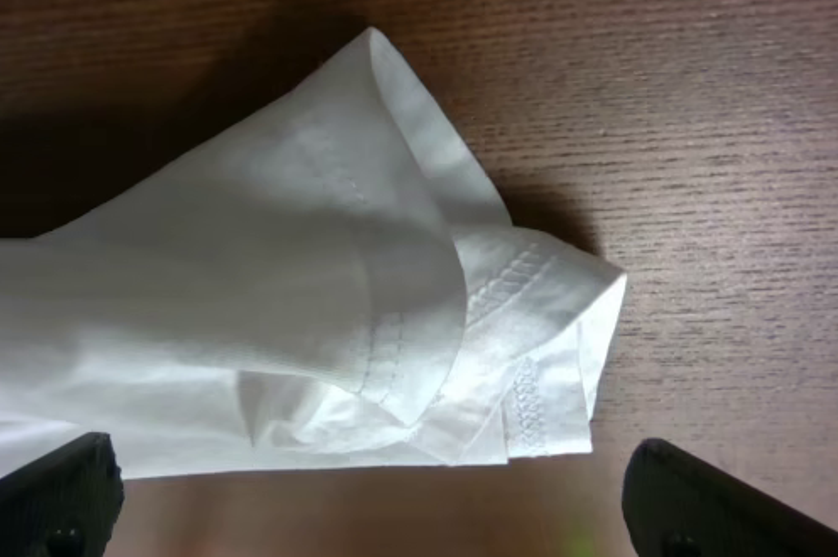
Operator: Please report the distance between the fingertips and the cloth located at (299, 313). Answer in centimetres. Roughly is fine.
Robot: 4 cm
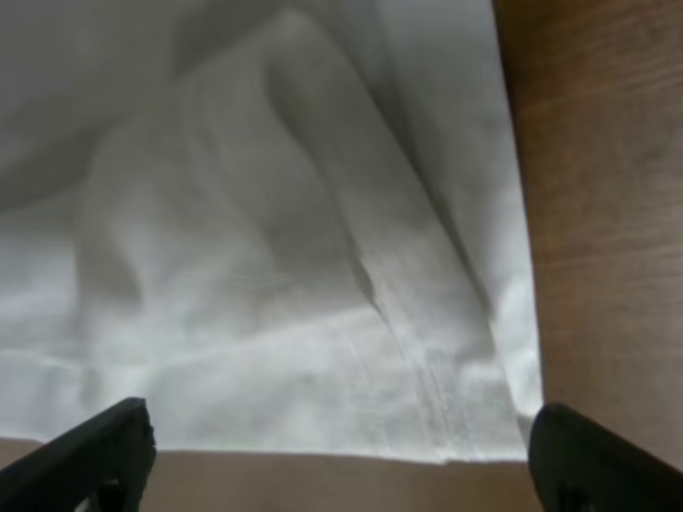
Operator: Please report the distance between the fingertips and the cloth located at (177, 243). Answer in centimetres. Roughly is fine.
Robot: 7 cm
